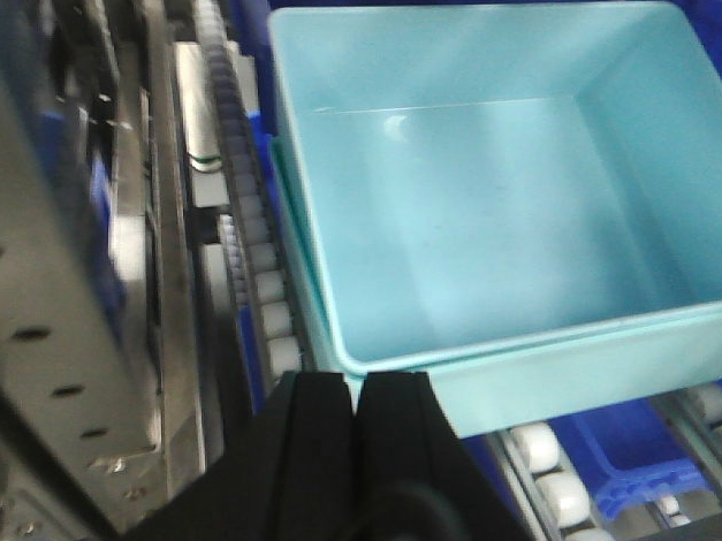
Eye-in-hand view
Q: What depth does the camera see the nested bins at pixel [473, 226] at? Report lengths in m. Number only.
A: 0.429
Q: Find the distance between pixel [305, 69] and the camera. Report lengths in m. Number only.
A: 0.401
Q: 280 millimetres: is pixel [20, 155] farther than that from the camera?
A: Nope.
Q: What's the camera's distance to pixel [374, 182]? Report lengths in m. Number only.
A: 0.434
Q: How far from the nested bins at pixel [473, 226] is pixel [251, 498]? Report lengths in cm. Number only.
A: 37.4
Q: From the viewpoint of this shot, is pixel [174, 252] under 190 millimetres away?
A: Nope.
